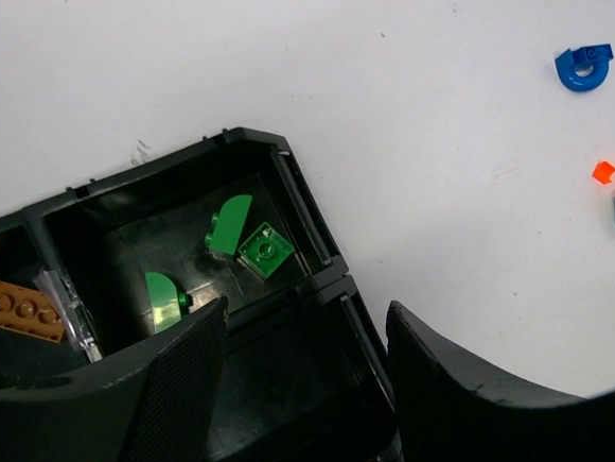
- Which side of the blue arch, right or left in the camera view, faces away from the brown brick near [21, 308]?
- Right.
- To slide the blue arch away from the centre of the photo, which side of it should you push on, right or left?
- Left.
